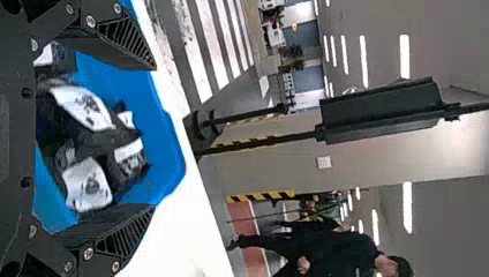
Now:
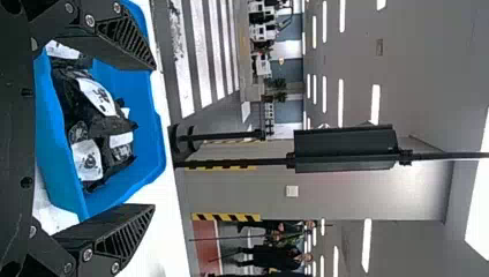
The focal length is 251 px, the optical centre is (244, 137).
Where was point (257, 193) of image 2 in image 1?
[288, 169]
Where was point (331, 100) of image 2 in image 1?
[353, 60]
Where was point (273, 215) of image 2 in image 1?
[307, 188]
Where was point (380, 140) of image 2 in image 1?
[420, 96]
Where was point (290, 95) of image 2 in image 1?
[307, 61]
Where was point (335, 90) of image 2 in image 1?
[356, 48]
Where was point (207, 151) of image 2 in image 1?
[231, 133]
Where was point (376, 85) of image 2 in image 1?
[404, 36]
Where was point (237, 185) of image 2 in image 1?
[266, 163]
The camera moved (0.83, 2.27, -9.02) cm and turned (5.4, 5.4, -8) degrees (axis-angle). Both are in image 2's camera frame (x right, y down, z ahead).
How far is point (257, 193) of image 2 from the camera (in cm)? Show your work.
Match in image 1: (288, 169)
Lens distortion: small
Without the rotation = (288, 169) rotated by (-5.4, -5.4, 8) degrees = (258, 197)
Parallax in y = 197 - 193 = 4 px, too small to triangulate
Depth ~ 273.7 cm
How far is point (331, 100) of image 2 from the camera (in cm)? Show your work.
Match in image 1: (353, 60)
Lens distortion: small
Without the rotation = (353, 60) rotated by (-5.4, -5.4, 8) degrees = (331, 101)
Parallax in y = 101 - 100 = 1 px, too small to triangulate
Depth ~ 740.0 cm
